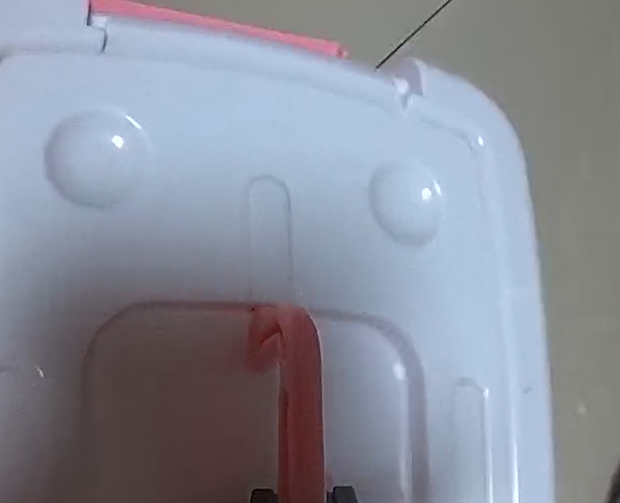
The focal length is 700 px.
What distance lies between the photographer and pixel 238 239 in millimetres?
173

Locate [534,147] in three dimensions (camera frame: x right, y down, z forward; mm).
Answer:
(158, -77, 482)

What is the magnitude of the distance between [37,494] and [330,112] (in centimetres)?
12.5

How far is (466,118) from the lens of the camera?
8.63 inches

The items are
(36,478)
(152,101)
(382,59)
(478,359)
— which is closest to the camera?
(36,478)

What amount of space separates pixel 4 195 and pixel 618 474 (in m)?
0.453

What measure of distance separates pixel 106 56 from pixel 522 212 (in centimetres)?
13.4

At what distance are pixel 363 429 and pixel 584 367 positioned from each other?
332mm

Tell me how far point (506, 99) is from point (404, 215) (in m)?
0.318

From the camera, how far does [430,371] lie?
190mm

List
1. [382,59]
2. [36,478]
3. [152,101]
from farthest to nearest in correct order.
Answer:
1. [382,59]
2. [152,101]
3. [36,478]

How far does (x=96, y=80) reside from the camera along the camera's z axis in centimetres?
16.5

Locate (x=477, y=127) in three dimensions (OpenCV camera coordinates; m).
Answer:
(0.053, -0.041, 0.220)

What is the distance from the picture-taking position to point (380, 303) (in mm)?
188

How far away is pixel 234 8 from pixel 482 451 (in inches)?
11.54

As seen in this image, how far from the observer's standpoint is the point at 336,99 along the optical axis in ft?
0.650

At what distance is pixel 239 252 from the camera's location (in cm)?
17.3

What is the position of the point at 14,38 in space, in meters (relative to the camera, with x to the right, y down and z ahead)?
(-0.071, -0.054, 0.157)

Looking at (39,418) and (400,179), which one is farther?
(400,179)

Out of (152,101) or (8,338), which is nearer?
(8,338)

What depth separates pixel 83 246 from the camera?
15.4 centimetres

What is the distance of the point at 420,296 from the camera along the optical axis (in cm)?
19.5

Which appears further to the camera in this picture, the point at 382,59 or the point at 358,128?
the point at 382,59
